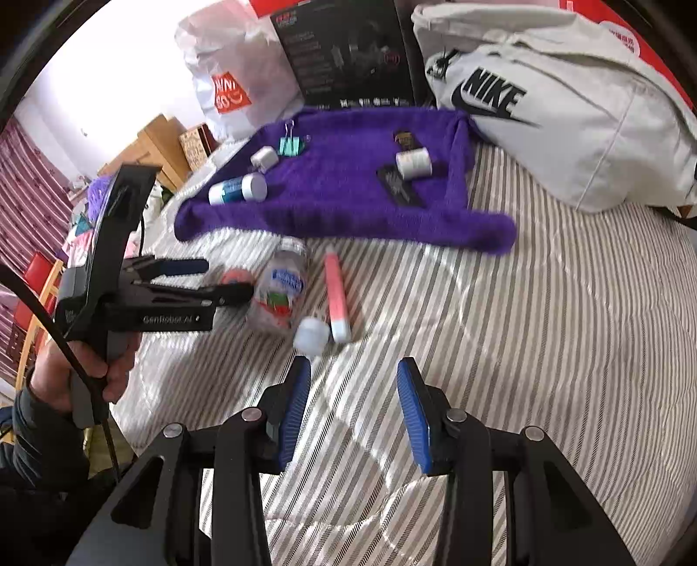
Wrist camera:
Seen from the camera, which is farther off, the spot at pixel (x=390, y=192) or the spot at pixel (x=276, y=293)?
spot at pixel (x=390, y=192)
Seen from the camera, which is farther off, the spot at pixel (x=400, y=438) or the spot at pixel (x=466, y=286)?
spot at pixel (x=466, y=286)
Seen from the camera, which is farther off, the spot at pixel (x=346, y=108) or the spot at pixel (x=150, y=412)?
spot at pixel (x=346, y=108)
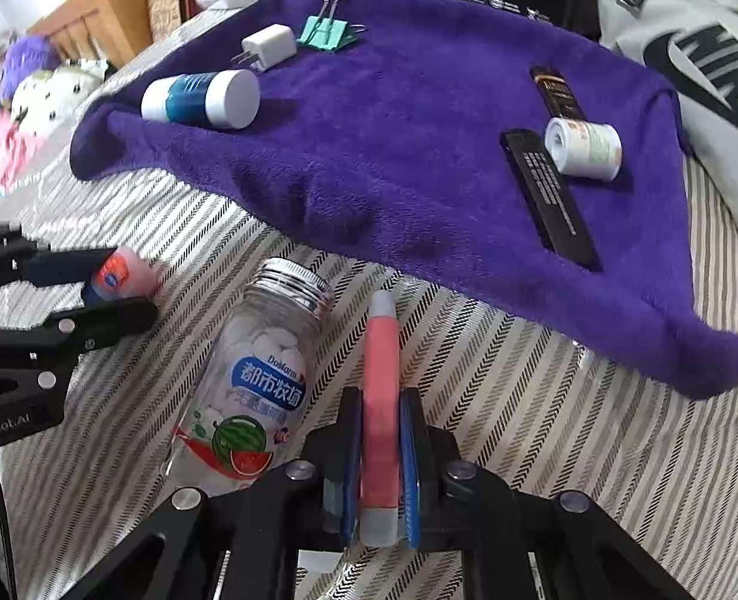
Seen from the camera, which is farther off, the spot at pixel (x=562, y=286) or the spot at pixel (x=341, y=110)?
spot at pixel (x=341, y=110)
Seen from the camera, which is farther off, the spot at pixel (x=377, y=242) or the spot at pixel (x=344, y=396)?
spot at pixel (x=377, y=242)
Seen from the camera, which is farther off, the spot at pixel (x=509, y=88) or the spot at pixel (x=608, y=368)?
spot at pixel (x=509, y=88)
